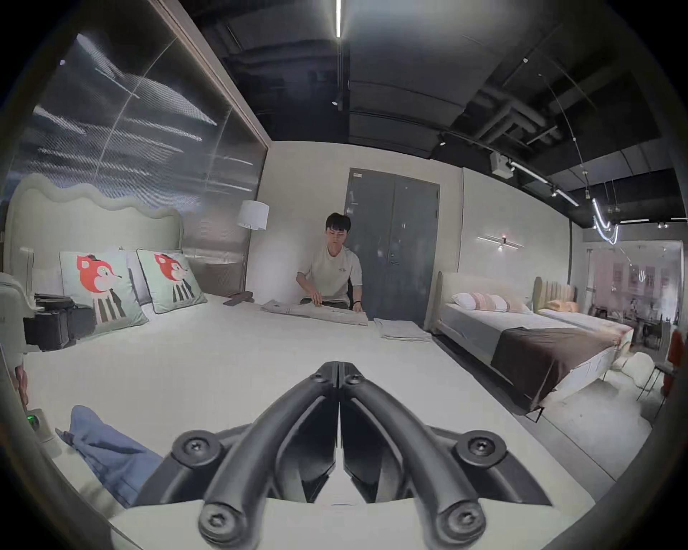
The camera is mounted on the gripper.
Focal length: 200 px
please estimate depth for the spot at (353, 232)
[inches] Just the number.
112.4
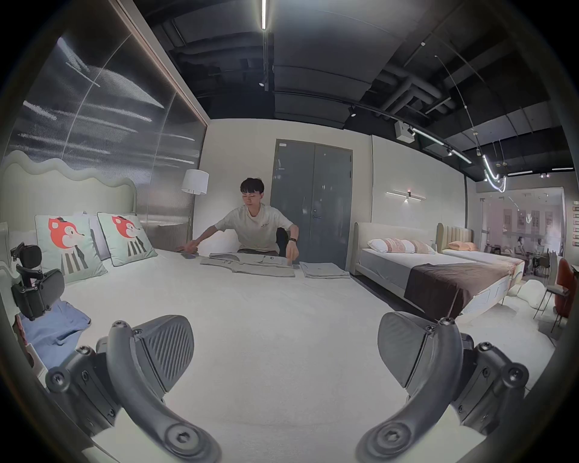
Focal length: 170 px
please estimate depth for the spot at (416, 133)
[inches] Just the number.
117.8
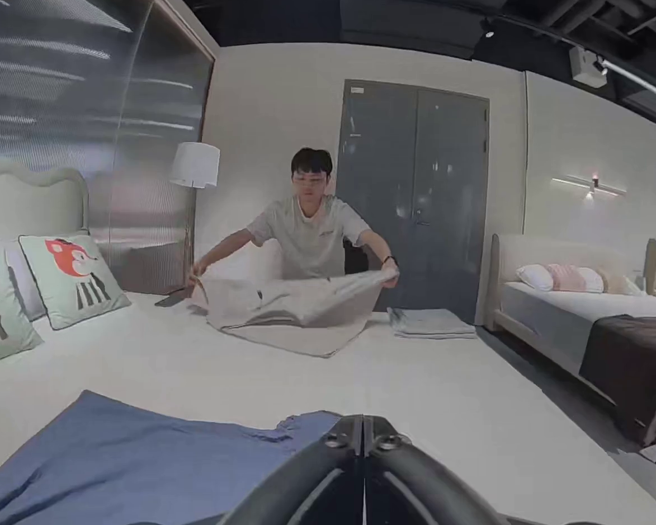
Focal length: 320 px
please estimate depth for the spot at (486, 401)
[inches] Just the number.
22.8
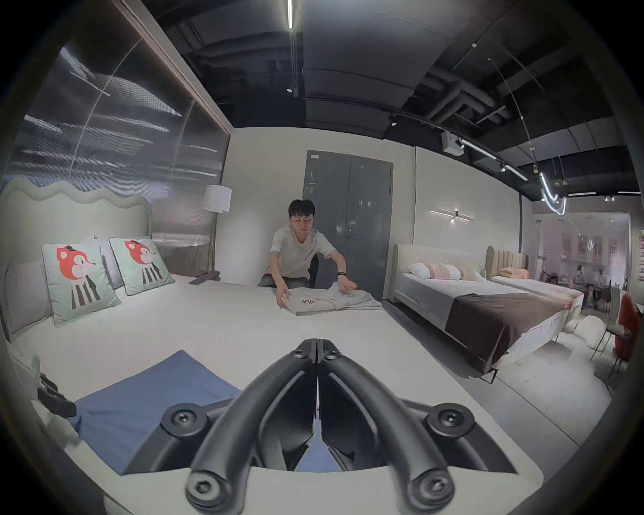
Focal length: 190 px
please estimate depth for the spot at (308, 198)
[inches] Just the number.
110.3
